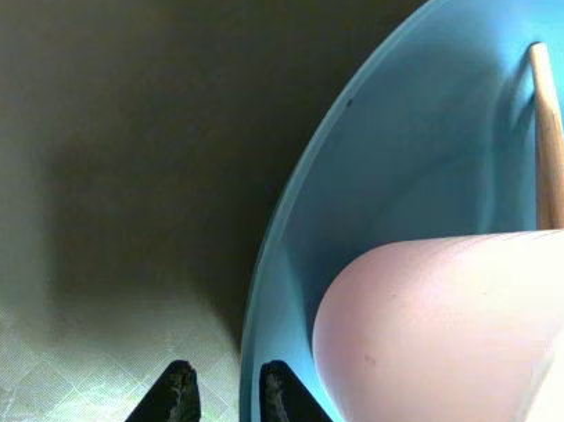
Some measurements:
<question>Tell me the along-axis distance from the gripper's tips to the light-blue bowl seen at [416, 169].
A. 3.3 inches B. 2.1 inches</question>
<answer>B</answer>
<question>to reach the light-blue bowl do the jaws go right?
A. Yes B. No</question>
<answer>A</answer>
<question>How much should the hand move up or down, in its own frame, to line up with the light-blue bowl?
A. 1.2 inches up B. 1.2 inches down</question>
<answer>A</answer>
